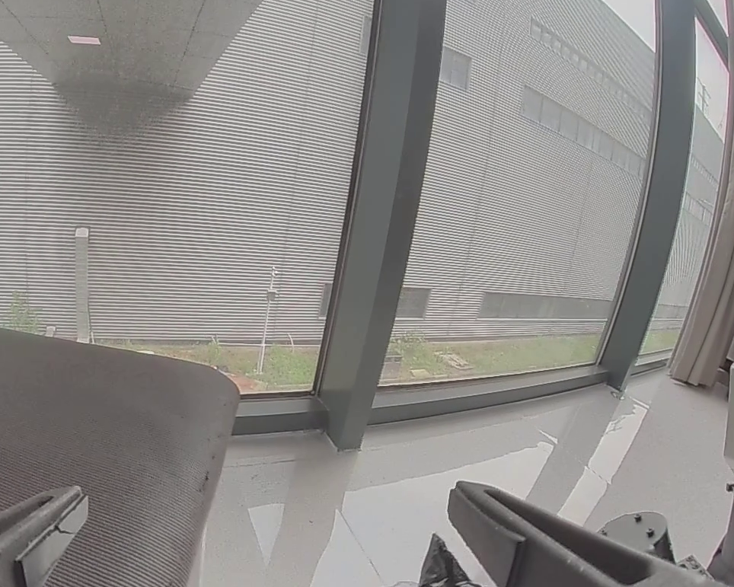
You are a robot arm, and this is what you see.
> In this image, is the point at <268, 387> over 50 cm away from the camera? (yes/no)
Yes.
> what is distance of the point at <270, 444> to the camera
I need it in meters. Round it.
0.89 m.
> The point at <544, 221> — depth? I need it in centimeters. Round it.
125 cm.
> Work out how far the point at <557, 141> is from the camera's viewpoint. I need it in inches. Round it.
46 in.
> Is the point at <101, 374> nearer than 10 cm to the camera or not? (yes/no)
No.
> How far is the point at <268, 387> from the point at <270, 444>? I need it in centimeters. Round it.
15 cm.
